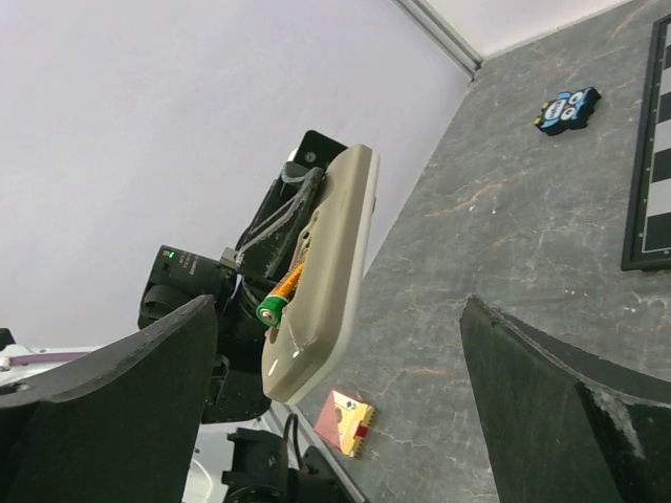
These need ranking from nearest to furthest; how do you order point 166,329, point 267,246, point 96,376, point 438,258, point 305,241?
point 96,376 → point 166,329 → point 305,241 → point 267,246 → point 438,258

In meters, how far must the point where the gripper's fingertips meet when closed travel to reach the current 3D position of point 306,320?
0.014

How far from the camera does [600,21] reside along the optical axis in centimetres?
60.6

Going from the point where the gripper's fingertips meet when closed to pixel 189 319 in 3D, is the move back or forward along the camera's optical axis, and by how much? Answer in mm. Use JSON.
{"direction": "back", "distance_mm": 26}

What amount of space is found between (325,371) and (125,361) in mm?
73

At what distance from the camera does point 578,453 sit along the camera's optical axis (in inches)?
2.95

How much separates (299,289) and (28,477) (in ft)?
0.383

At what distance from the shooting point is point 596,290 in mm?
403

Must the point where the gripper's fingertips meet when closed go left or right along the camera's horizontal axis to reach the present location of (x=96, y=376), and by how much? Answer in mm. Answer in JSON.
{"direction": "left", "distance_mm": 45}

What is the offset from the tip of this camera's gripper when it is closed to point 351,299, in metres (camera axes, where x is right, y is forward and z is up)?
(0.005, 0.008, 0.001)

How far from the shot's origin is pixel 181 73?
2.333 ft

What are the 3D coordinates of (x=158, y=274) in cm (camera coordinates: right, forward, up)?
(-12.8, 33.2, -1.6)

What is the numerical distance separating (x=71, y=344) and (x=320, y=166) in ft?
1.829

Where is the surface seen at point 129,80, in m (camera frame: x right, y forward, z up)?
(-0.309, 0.685, 0.258)

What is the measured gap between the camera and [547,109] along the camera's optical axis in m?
0.570

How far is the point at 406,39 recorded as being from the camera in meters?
0.850

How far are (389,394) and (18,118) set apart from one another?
0.633 m

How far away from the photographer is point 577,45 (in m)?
0.622

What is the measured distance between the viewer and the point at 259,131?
0.767m

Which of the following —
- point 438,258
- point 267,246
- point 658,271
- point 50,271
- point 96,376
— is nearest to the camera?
point 96,376

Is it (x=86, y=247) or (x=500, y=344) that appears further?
(x=86, y=247)

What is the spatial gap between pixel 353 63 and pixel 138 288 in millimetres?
535

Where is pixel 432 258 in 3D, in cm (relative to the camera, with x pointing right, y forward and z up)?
(13.8, 63.9, -1.0)

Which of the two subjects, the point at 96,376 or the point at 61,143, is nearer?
the point at 96,376

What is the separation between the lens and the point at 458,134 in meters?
0.765

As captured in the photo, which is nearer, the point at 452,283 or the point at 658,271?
the point at 658,271

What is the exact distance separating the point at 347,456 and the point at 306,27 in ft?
2.223
